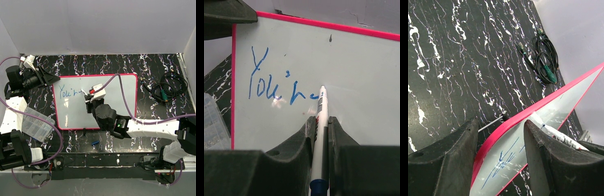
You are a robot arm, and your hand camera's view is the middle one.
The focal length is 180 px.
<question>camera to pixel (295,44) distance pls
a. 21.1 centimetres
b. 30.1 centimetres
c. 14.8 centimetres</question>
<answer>a</answer>
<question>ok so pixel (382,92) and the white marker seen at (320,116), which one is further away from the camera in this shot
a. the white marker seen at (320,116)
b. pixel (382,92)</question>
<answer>b</answer>
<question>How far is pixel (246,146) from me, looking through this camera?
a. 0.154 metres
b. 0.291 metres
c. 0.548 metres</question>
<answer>b</answer>
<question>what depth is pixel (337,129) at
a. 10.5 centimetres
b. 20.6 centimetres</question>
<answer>a</answer>
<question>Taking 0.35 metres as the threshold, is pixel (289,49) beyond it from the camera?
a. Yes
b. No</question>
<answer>b</answer>
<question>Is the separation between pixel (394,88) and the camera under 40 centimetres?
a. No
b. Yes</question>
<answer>b</answer>
